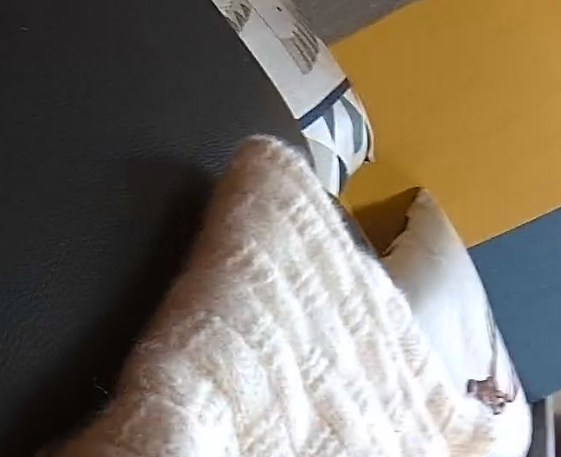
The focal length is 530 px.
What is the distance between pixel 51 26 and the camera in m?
0.172

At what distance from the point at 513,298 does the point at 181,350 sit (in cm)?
85.6

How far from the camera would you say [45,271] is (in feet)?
0.424

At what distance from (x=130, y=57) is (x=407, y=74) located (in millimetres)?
626

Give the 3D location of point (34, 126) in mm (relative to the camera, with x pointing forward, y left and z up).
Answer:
(147, 71, 33)

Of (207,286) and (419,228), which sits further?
(419,228)

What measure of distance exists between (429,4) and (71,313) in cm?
73.3

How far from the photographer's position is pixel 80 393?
12.1cm

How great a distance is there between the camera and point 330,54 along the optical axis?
0.707m

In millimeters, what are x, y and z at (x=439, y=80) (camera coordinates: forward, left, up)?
(750, -237, 227)

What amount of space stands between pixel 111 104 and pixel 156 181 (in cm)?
3.3

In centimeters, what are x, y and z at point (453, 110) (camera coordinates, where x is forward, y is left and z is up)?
(76.4, -26.1, 18.5)

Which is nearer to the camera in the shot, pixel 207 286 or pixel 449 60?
pixel 207 286

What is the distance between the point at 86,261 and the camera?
5.60 inches

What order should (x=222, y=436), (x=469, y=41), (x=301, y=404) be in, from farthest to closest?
(x=469, y=41)
(x=301, y=404)
(x=222, y=436)

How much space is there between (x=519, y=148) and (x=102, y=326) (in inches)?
30.67

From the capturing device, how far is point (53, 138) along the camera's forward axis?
0.496 feet

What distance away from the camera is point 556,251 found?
0.822 meters

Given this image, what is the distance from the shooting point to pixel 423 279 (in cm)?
70.2

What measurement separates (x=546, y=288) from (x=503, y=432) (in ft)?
0.855

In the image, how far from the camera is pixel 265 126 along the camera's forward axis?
271 mm

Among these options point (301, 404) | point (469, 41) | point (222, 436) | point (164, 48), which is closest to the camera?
point (222, 436)

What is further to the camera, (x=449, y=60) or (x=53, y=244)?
(x=449, y=60)
